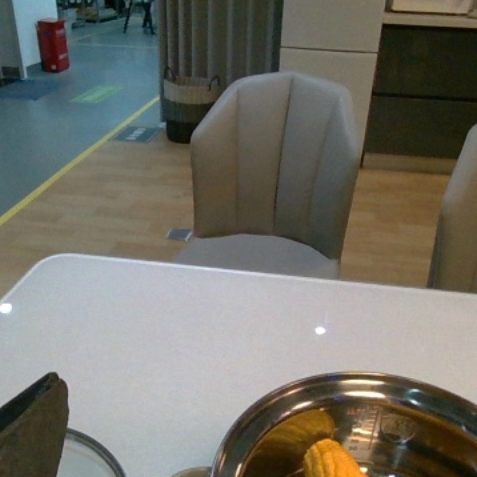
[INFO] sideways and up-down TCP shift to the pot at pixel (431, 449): Right by 0.143 meters, down by 0.247 meters
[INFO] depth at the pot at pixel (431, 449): 0.411 meters
